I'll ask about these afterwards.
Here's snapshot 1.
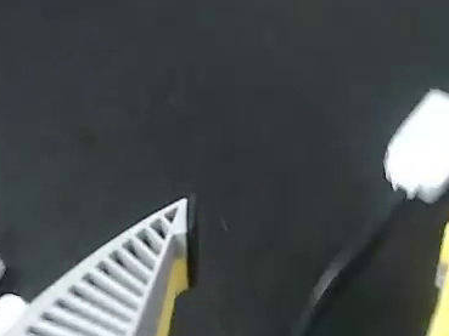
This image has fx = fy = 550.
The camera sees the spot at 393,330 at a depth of 23.0 cm.
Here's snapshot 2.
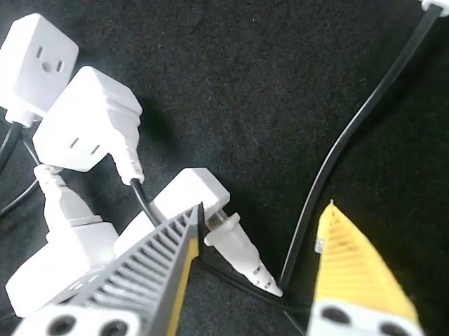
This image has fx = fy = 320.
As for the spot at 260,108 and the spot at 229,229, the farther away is the spot at 260,108.
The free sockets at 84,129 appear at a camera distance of 14.7 cm.
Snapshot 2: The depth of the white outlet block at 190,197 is 12.9 cm.
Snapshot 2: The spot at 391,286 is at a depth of 8.2 cm.
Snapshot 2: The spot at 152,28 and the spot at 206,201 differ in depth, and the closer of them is the spot at 206,201.
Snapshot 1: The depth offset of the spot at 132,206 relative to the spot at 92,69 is -5.0 cm.
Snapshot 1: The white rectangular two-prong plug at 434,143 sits 25.3 cm from the camera.
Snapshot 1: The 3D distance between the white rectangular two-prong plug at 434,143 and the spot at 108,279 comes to 19.7 cm.
